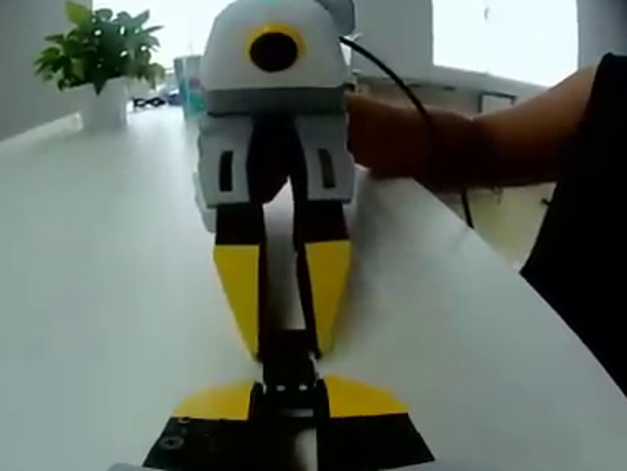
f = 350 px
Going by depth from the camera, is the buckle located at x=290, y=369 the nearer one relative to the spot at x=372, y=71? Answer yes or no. yes
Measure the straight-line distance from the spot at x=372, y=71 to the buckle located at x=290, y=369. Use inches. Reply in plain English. From the spot at x=372, y=71 to the buckle located at x=290, y=369 it is 89.5 in.
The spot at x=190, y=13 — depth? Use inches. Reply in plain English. From where the picture was taken, the spot at x=190, y=13 is about 72.4 in away.
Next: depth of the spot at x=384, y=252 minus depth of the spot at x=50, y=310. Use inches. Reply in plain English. The distance from the camera to the spot at x=384, y=252 minus the distance to the spot at x=50, y=310 comes out to 2.8 in.
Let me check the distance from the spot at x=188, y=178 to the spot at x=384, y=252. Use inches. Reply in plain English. The direct distance between the spot at x=188, y=178 and the spot at x=384, y=252 works out to 9.6 in.
